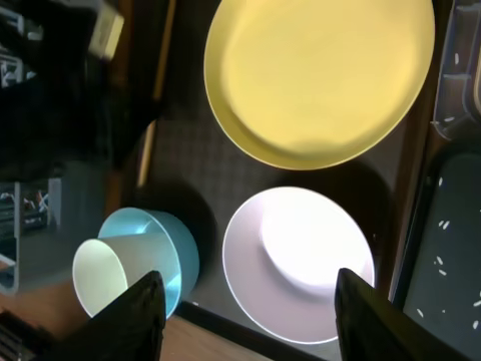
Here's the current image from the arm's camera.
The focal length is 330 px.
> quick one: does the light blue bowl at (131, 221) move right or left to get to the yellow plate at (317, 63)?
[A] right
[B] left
A
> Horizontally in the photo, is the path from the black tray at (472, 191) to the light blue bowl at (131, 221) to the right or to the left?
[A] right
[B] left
B
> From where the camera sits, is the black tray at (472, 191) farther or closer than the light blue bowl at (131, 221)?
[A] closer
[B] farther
A
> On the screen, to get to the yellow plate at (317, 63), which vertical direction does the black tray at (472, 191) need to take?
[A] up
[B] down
A
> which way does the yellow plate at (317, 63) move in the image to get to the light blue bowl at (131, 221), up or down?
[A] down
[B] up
A
